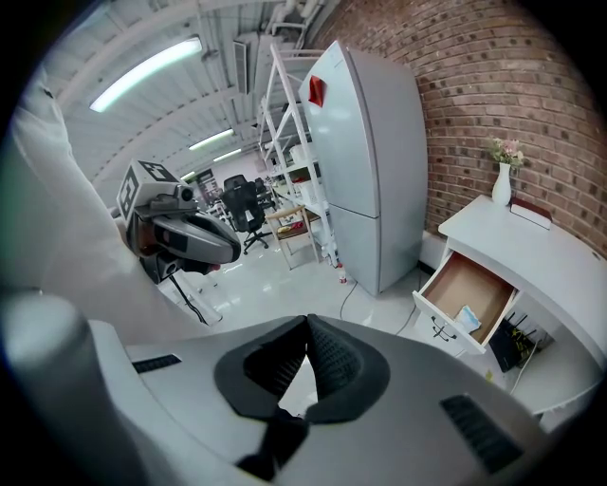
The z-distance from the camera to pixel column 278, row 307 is 4.3 feet.
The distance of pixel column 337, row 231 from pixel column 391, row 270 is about 1.8 feet.
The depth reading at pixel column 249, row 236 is 9.1 feet.
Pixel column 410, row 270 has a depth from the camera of 3.9 feet.
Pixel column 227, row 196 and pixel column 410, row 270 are 8.0 feet apart.
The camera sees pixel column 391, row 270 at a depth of 3.4 feet.
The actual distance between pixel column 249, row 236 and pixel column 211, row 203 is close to 12.0 feet.
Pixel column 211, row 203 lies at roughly 16.4 feet from the camera.
